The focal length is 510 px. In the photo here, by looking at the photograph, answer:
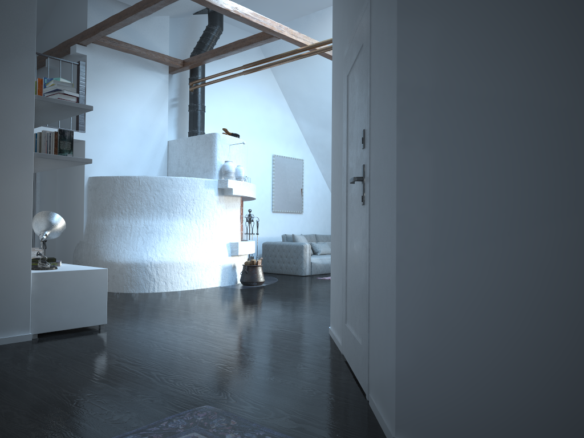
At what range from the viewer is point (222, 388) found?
2.70m

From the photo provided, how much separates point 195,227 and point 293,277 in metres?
2.42

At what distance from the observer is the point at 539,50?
165cm

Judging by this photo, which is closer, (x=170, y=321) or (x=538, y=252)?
(x=538, y=252)

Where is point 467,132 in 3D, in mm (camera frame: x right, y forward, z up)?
(626, 1806, 311)

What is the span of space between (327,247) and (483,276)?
8.72 m

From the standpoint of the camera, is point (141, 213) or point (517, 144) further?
point (141, 213)

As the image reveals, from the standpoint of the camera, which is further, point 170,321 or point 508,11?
point 170,321

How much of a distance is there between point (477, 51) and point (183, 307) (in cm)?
437

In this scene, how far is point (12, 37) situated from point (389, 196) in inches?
126

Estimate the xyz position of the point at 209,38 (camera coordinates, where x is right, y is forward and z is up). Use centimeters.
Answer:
(-139, 850, 303)

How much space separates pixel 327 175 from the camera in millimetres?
11686

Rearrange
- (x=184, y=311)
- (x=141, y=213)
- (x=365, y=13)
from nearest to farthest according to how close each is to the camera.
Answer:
1. (x=365, y=13)
2. (x=184, y=311)
3. (x=141, y=213)

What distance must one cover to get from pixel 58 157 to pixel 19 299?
112 centimetres

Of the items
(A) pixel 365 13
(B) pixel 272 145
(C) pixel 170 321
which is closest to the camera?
(A) pixel 365 13

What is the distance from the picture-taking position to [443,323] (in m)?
1.85

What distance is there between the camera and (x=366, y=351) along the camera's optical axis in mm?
2570

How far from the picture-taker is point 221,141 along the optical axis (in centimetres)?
769

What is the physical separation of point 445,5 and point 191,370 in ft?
7.78

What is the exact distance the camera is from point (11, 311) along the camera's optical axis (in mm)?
3714

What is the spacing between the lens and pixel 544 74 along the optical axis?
5.38 ft

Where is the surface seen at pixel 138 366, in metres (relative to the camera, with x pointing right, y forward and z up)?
(-0.94, 3.12, -0.91)

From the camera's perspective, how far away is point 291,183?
35.8ft
